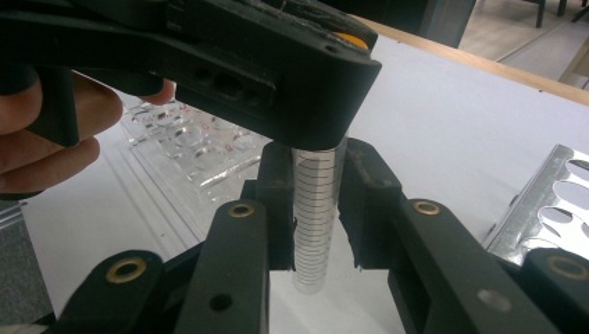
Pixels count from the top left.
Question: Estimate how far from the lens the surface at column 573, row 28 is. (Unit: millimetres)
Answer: 2664 mm.

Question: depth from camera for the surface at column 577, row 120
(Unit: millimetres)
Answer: 315 mm.

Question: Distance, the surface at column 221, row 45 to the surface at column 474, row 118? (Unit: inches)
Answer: 12.8 in.

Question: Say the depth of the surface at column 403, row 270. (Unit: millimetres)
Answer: 74 mm.

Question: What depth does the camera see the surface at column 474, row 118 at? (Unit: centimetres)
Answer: 31.3 cm.

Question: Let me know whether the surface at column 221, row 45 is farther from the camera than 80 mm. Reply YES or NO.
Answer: NO.

